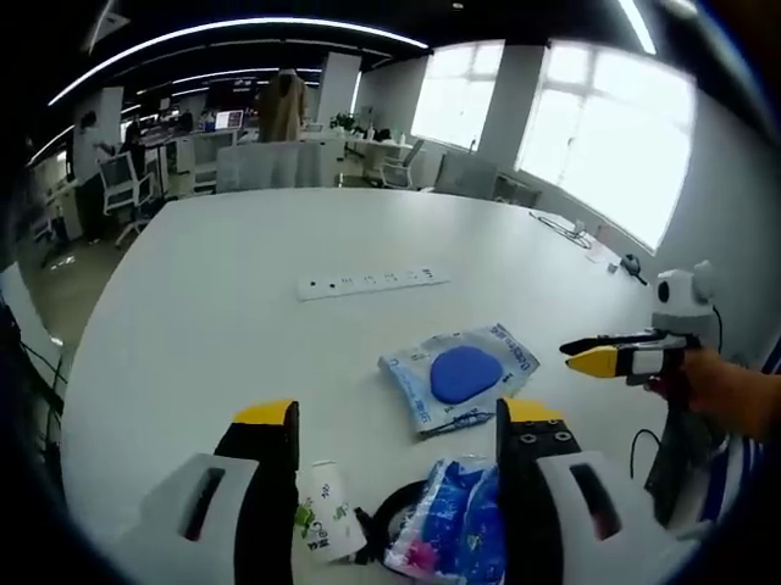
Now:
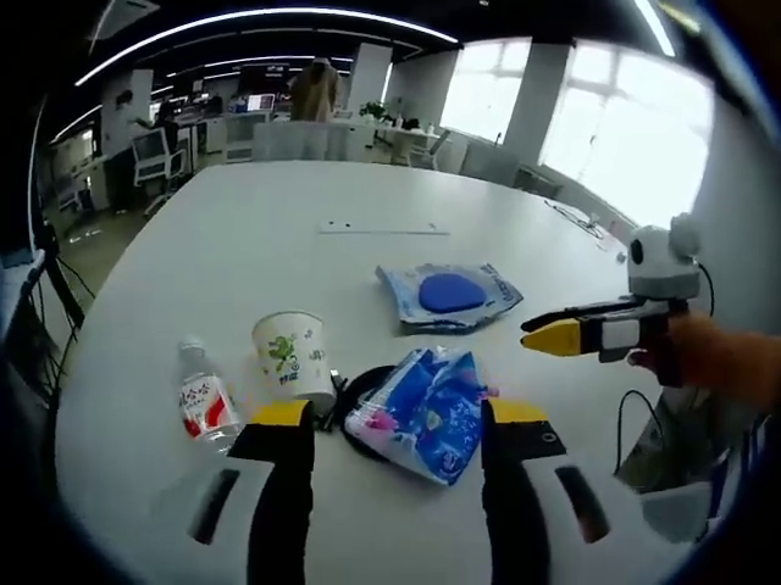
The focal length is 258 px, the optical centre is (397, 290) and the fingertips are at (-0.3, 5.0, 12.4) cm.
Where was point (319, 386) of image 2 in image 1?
[352, 546]
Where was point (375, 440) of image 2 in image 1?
[417, 574]
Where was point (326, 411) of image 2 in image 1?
[359, 548]
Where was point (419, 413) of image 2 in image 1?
[461, 546]
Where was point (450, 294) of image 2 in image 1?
[464, 374]
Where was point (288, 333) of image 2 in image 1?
[304, 498]
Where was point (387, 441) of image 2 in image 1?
[431, 576]
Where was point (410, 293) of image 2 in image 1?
[421, 383]
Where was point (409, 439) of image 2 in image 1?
[458, 579]
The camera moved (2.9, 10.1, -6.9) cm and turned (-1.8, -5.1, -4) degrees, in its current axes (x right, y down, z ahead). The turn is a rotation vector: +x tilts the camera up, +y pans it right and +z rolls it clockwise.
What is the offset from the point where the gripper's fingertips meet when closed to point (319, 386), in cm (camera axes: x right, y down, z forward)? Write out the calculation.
Match in image 1: (352, 546)
Lens distortion: too large to triangulate
Depth by eye ≈ 19.1 cm
Right of the camera ≈ -6.3 cm
Down from the camera ≈ 7.8 cm
From the fingertips = (right, down, depth) - fingertips = (-6.3, 7.8, 19.1) - (-0.3, 5.0, 12.4) = (-6.0, 2.8, 6.7) cm
Would the fingertips close on that exact spot? no
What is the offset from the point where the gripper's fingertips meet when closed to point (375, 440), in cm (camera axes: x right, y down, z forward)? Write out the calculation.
Match in image 1: (417, 574)
Lens distortion: too large to triangulate
Depth by eye ≈ 17.4 cm
Right of the camera ≈ -1.7 cm
Down from the camera ≈ 11.6 cm
From the fingertips = (right, down, depth) - fingertips = (-1.7, 11.6, 17.4) - (-0.3, 5.0, 12.4) = (-1.4, 6.6, 5.0) cm
Would the fingertips close on that exact spot? no
